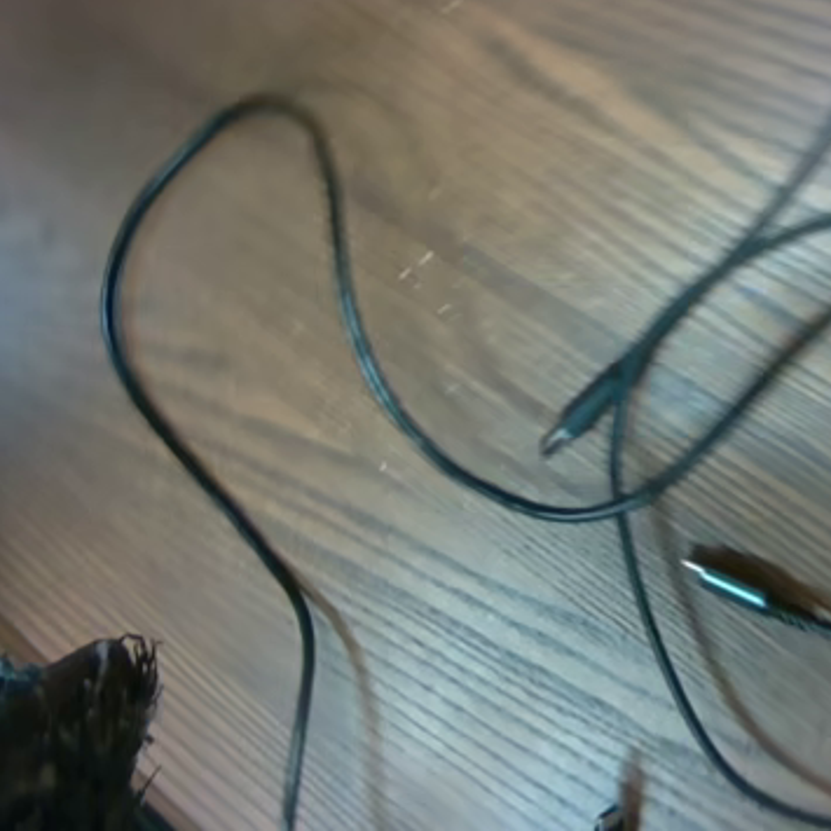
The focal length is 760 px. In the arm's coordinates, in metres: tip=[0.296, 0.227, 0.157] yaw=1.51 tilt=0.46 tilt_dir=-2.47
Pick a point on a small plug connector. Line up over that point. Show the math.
Small plug connector: pixel (593, 401)
Spot straight below the gripper: (692, 468)
Offset right in the picture ≈ -0.031 m
Offset up in the picture ≈ 0.022 m
Picture right, in the arm's axes = (cos(yaw), sin(yaw)) = (cos(1.51), sin(1.51)) = (0.061, 0.998)
Picture up, in the arm's axes = (-sin(yaw), cos(yaw)) = (-0.998, 0.061)
Move = offset right · picture right + offset up · picture up = -0.031 · (0.061, 0.998) + 0.022 · (-0.998, 0.061) = (-0.024, -0.030) m
Goal = tip + move = (0.296, 0.227) + (-0.024, -0.030) = (0.272, 0.197) m
Length of the move = √((-0.024)² + (-0.030)²) = 0.038 m
Lined up before the move (within 0.02 m)? 0.038 ≥ 0.02, so no
